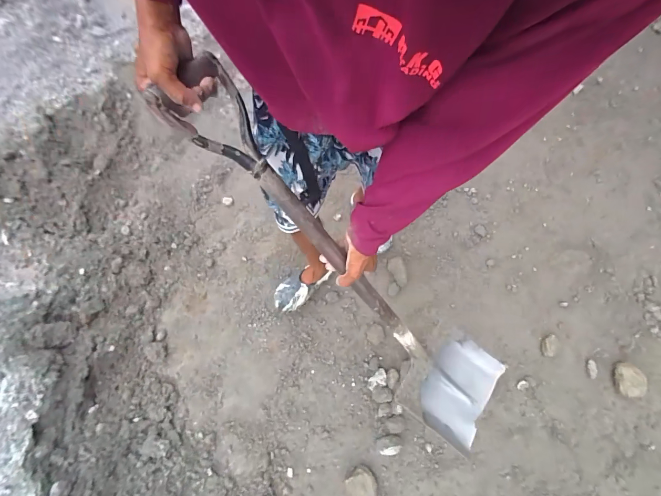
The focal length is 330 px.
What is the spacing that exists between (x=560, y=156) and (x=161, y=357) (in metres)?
1.800

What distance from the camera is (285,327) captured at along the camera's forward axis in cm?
124.2

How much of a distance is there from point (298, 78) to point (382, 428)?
1132 mm

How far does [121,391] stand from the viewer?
1.168m

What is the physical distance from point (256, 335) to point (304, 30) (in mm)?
1117

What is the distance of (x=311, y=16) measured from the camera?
0.265 meters

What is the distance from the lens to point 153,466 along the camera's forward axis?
109.3cm

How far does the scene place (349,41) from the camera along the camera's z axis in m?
0.277

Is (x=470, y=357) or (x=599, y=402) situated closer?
(x=470, y=357)

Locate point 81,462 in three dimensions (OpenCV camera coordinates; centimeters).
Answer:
(-78.3, 67.5, 102.3)

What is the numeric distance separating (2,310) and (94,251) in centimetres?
34.4

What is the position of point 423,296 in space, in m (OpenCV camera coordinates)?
(0.352, 0.184, 1.229)

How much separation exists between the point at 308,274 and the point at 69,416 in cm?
89.4

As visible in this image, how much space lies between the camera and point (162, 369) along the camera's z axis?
3.996 ft

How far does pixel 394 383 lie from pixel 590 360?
71.8cm

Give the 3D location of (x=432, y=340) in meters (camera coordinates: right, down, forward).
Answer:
(0.246, 0.222, 0.782)

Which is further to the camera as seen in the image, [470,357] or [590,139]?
[590,139]

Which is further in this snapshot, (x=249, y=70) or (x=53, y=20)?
(x=53, y=20)

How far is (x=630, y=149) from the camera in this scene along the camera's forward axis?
135.3 centimetres

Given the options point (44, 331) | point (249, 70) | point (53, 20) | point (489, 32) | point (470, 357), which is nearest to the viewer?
point (489, 32)

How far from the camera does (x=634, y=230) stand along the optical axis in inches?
50.95

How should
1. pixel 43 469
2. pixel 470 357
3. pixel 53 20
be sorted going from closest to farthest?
pixel 470 357 → pixel 43 469 → pixel 53 20

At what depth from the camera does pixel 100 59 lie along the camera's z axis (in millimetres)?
1636
